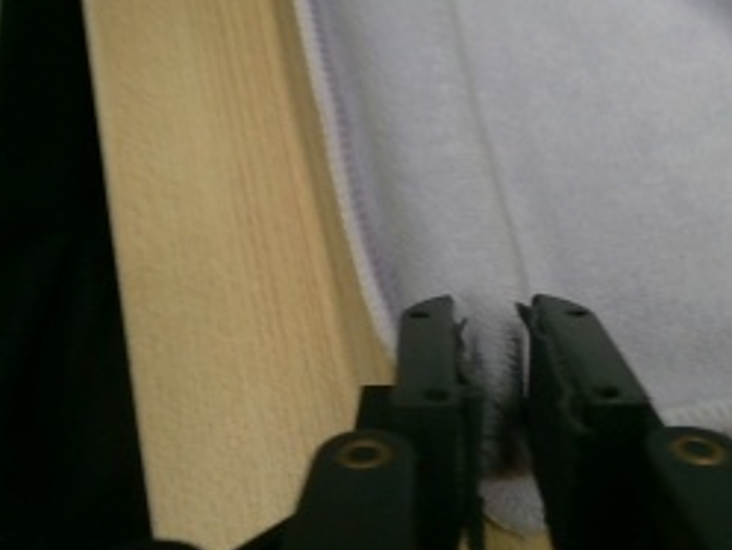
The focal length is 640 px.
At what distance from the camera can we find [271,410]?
0.456 ft

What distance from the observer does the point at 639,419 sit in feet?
0.231

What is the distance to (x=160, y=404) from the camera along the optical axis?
0.142 m

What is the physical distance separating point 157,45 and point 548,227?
111mm

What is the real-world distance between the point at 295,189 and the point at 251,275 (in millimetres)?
23

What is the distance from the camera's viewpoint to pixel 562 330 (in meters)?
0.089

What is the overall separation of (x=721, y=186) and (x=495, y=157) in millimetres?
57

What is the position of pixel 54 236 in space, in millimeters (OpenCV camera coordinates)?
(-111, -13, 244)

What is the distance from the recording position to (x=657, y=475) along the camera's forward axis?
0.063 meters

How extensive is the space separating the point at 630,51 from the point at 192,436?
14.3 centimetres

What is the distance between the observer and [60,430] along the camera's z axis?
9.36 inches

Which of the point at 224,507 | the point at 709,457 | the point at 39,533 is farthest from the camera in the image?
the point at 39,533

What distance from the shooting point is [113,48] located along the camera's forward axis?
175mm

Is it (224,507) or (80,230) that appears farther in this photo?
(80,230)

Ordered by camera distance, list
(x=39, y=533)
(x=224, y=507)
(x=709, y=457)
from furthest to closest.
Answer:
(x=39, y=533), (x=224, y=507), (x=709, y=457)

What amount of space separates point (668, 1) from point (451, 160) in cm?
8.3

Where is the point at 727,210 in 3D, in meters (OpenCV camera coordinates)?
(0.087, -0.016, 0.146)

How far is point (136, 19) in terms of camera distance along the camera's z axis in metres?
0.178

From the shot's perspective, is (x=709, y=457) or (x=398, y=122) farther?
(x=398, y=122)

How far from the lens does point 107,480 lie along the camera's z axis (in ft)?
0.770

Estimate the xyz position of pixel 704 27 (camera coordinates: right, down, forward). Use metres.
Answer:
(0.091, -0.066, 0.164)

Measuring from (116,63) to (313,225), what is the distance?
0.069 meters

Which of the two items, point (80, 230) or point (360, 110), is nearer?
point (360, 110)
